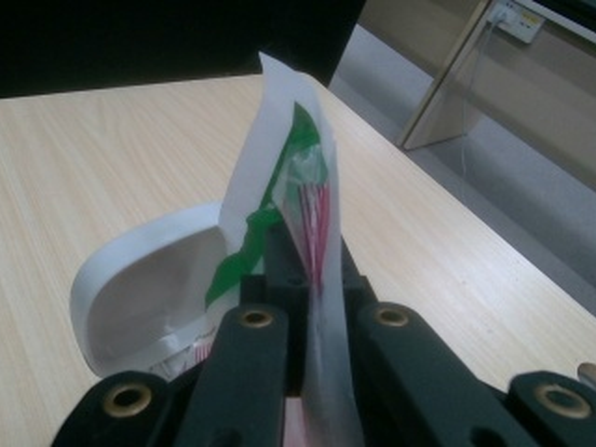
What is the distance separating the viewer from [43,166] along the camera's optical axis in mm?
352

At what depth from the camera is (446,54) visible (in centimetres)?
157.2

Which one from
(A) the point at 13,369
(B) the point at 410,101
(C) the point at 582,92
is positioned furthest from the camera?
(B) the point at 410,101

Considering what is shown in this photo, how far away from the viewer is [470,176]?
1876 millimetres

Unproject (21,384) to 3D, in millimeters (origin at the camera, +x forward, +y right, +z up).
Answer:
(234, -171, -100)

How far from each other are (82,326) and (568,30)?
1.622 meters

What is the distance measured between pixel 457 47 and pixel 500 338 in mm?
1395

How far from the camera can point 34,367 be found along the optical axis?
24.2cm

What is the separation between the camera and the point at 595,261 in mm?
1727

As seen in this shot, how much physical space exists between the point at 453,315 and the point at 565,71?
134.0 centimetres

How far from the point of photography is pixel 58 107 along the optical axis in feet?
1.360

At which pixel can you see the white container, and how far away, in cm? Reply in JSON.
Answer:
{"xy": [146, 287], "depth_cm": 13.3}

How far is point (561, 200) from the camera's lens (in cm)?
198.5

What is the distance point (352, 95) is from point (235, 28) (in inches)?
62.06

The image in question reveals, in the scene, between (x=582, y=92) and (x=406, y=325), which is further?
(x=582, y=92)

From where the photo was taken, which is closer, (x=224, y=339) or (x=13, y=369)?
(x=224, y=339)

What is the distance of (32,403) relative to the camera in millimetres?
229

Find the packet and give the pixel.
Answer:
(285, 168)

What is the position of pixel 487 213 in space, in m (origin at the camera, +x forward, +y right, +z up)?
(1.716, 0.762, 0.042)
